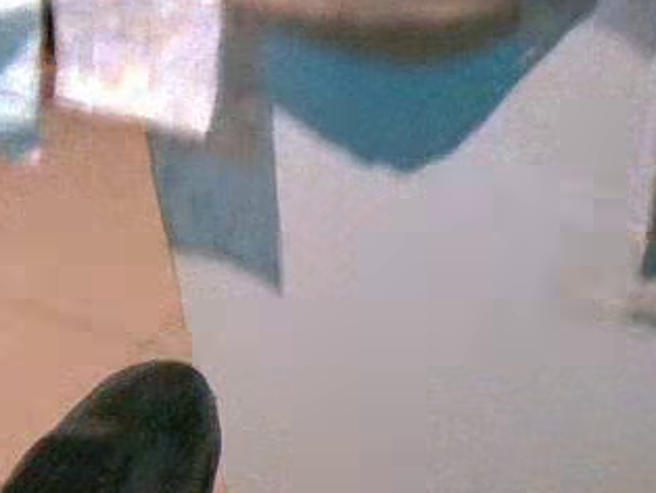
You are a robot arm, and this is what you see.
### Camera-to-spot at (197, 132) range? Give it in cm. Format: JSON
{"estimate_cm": 30.4}

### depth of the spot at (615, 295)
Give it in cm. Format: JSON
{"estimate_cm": 29.0}

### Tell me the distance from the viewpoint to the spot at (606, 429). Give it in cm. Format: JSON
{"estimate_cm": 32.5}

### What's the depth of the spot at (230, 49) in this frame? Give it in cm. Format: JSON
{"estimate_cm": 29.2}

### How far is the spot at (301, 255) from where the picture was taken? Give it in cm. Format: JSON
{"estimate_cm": 36.0}

